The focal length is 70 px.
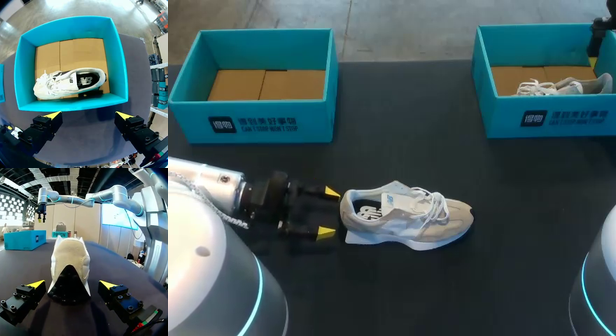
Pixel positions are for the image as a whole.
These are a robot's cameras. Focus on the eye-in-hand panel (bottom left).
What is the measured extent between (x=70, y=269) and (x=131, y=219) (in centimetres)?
211.9

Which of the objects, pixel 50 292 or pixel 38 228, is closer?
pixel 50 292

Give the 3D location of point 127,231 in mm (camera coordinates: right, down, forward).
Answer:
(1629, -736, 2292)

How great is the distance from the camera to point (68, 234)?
1.75m

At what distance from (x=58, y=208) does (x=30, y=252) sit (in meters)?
2.33

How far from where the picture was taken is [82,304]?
12.4 cm

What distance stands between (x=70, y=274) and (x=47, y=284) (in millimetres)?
110

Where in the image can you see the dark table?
(7, 269)

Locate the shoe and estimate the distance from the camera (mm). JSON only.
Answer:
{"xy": [68, 262], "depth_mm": 106}

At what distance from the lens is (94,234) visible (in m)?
2.26

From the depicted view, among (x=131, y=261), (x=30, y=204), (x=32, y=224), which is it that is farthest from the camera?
(x=30, y=204)

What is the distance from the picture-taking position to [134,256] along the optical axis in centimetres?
242.1

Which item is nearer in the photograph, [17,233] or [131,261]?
[17,233]

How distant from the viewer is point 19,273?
6.58 inches

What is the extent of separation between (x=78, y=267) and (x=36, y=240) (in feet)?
1.74

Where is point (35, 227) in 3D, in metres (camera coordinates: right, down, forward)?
(-1.803, -0.955, 2.265)

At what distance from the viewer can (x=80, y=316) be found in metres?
0.09

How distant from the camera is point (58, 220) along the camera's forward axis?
220.6cm

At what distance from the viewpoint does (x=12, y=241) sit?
1.143 ft
